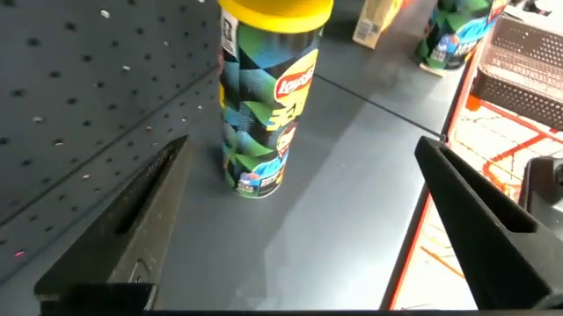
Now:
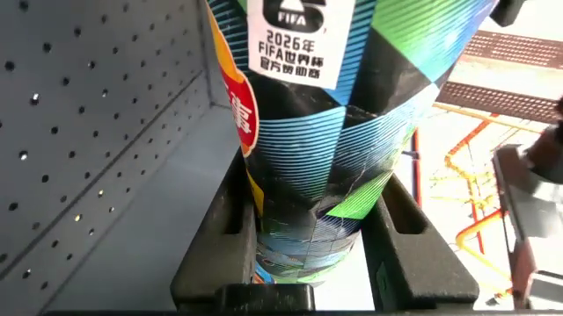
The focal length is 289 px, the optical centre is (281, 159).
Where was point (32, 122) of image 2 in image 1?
[157, 34]
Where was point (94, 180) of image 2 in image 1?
[181, 91]
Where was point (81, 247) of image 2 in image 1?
[161, 139]
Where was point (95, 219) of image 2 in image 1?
[174, 122]
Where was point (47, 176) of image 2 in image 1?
[155, 78]
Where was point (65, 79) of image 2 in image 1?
[181, 7]
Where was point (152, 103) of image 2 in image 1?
hidden
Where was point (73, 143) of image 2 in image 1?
[175, 58]
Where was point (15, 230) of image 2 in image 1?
[131, 110]
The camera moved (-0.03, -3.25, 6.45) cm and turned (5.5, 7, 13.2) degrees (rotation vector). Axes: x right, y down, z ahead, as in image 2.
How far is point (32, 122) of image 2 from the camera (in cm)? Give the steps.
Match in image 1: (157, 34)
Lens distortion: small
Corrected for the turn = (157, 34) rotated by (-5.5, -7, -13.2) degrees = (94, 95)
Parallax in x = 94 - 32 = 62 px
Pixels from centre = 94 - 281 = -187 px
Depth = (focal length * move right - pixels from centre * move ahead) / parallax = (289 * (-0.03) - (-187) * 6.45) / 62 = (-8.67 - (-1206.15)) / 62 = 1197.48 / 62 = 19.3 cm
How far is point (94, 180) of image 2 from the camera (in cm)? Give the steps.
Match in image 1: (181, 91)
Lens distortion: small
Corrected for the turn = (181, 91) rotated by (-5.5, -7, -13.2) degrees = (131, 146)
Parallax in x = 131 - 94 = 37 px
Pixels from centre = 131 - 281 = -150 px
Depth = (focal length * move right - pixels from centre * move ahead) / parallax = (289 * (-0.03) - (-150) * 6.45) / 37 = (-8.67 - (-967.5)) / 37 = 958.83 / 37 = 25.9 cm
